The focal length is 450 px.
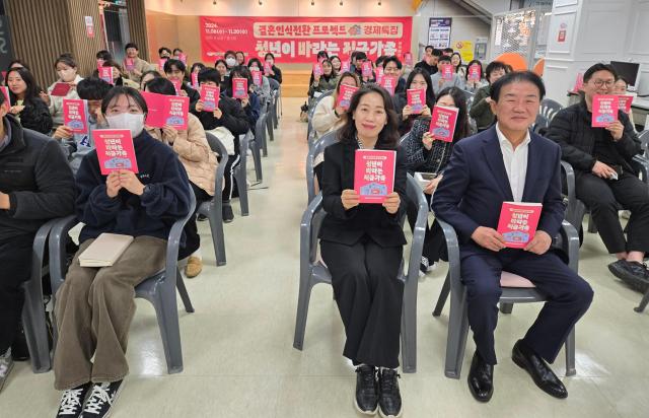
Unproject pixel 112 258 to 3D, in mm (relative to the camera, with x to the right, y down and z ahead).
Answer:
(-840, 194, 1764)

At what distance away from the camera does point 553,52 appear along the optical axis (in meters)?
7.37

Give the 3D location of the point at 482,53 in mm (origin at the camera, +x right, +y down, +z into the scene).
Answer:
(4335, -4279, 12266)

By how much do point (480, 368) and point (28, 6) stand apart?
23.7 ft

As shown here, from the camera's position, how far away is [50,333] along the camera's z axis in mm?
2023

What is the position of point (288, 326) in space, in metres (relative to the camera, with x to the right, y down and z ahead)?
(-0.19, 0.61, 2.33)

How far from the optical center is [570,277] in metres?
1.83

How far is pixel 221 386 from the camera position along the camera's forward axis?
1.91 metres

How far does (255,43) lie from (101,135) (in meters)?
11.3

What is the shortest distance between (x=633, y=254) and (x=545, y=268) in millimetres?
1389

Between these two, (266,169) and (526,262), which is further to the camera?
(266,169)

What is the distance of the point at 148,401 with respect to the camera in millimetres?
1813

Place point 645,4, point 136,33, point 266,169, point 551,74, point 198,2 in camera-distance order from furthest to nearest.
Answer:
point 198,2 > point 136,33 > point 551,74 > point 645,4 > point 266,169

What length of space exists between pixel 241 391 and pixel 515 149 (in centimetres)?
156

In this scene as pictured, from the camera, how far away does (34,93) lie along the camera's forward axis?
12.0ft

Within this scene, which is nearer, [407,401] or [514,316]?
[407,401]

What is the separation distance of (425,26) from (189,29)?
21.5 feet

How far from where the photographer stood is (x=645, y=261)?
299 centimetres

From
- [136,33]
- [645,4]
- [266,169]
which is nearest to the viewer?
[266,169]

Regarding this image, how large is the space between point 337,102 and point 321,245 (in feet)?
6.02

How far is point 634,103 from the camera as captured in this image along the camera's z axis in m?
5.40

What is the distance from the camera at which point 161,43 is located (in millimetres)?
11117

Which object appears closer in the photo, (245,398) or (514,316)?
(245,398)
